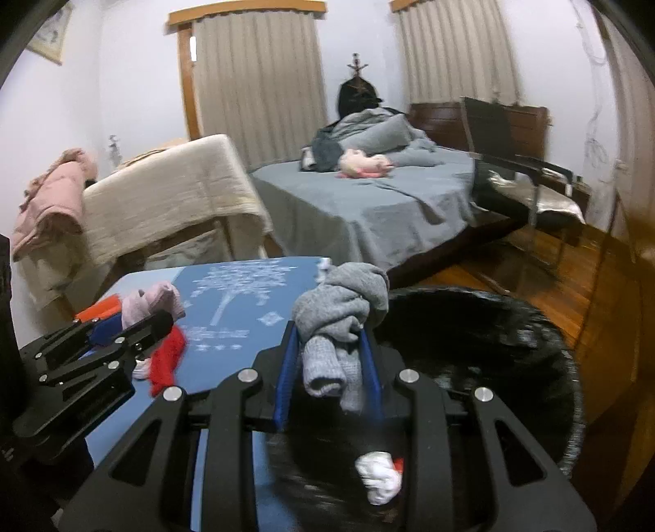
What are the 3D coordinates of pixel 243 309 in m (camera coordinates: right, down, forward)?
(-0.134, 0.065, 0.377)

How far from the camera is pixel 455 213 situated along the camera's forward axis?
1.09 metres

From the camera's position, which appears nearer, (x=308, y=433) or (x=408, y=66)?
(x=308, y=433)

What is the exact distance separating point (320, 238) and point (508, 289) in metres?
0.95

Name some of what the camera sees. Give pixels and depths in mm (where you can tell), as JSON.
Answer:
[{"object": "knotted grey sock", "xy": [342, 315], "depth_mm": 115}, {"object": "grey bed", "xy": [369, 205], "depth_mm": 905}, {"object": "white wad", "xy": [379, 477]}]

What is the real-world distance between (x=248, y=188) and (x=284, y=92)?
2.31 meters

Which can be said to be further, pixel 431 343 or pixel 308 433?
pixel 431 343

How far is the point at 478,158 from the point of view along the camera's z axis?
0.92 m

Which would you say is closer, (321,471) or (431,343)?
(321,471)

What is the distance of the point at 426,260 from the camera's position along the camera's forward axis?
1132mm

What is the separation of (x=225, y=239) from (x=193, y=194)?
0.22 metres

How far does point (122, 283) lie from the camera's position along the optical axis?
1.682ft

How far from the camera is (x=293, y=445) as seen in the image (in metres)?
0.18

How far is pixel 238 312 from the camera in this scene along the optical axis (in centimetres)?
37.2

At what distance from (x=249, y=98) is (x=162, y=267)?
1911 mm

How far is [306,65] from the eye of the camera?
2.19 m

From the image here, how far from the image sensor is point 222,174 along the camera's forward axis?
69.9cm

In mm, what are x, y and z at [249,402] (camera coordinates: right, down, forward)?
(-25, 42, 68)
